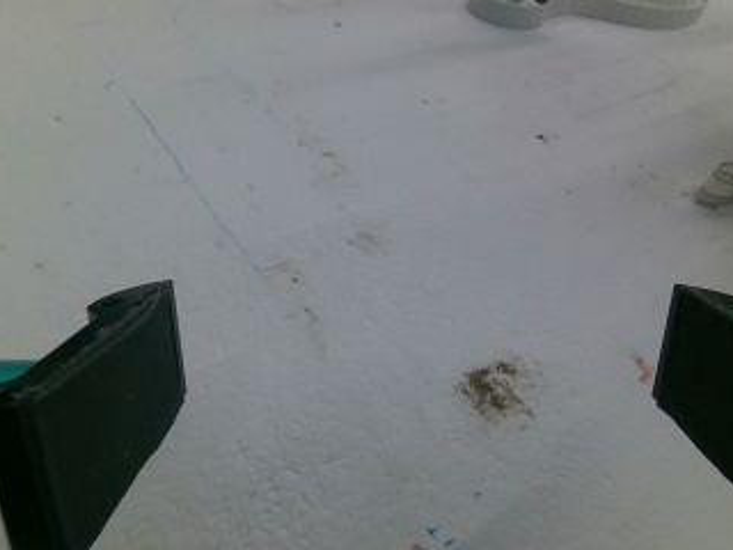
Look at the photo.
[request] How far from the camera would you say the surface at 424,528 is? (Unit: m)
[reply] 0.128 metres
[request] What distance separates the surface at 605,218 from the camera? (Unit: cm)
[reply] 22.1 centimetres
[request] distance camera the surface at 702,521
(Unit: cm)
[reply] 13.7 centimetres
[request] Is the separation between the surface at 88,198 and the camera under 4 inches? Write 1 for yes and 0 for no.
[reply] 0
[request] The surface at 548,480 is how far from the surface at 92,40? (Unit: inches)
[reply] 12.0 inches
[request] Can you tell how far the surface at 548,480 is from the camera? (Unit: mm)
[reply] 140 millimetres
